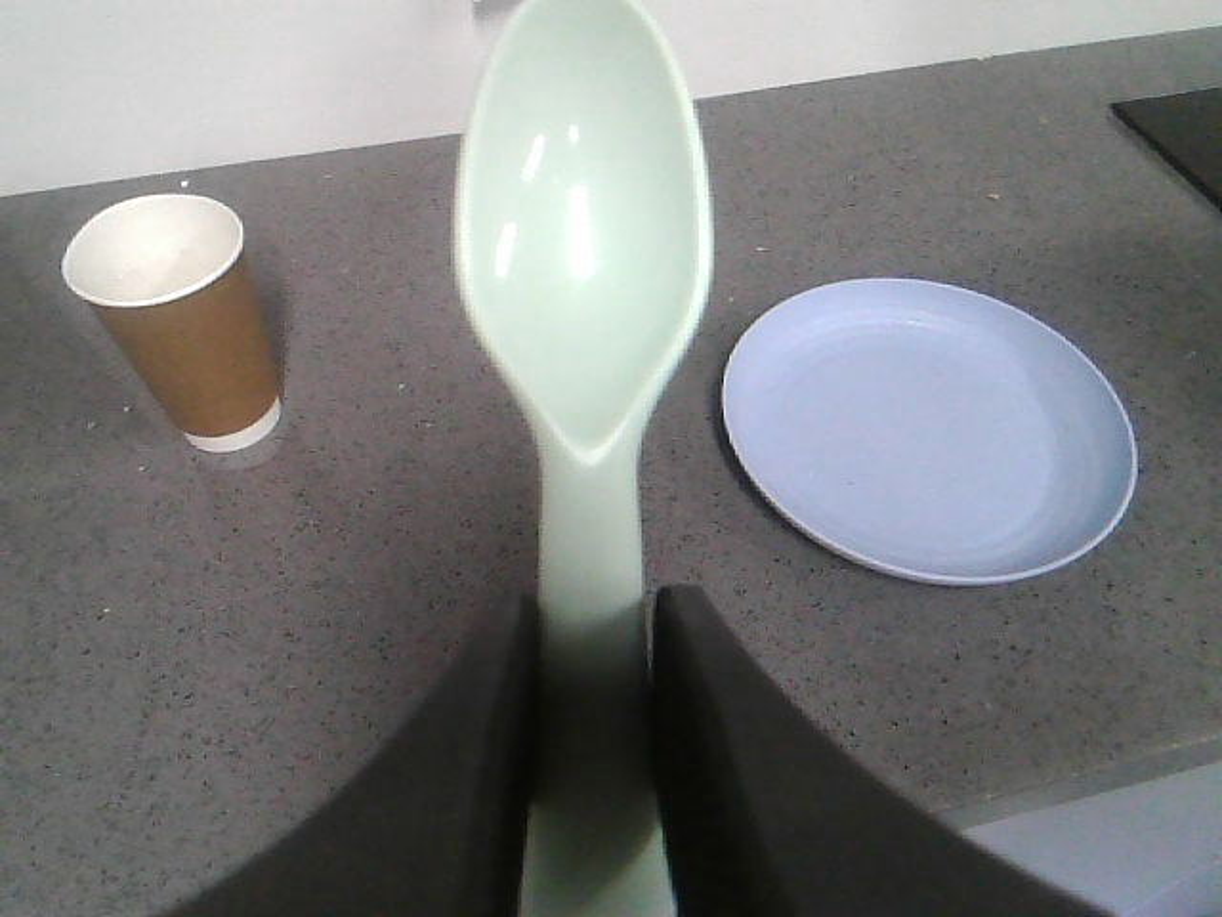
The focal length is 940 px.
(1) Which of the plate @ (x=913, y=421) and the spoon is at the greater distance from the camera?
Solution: The plate is farther.
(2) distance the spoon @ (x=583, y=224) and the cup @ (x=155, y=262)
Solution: Estimated: 17.8 in.
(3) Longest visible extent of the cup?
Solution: Roughly 5.7 in.
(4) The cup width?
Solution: About 3.1 in, judging by the image.
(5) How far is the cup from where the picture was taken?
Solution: It's about 20.4 in away.
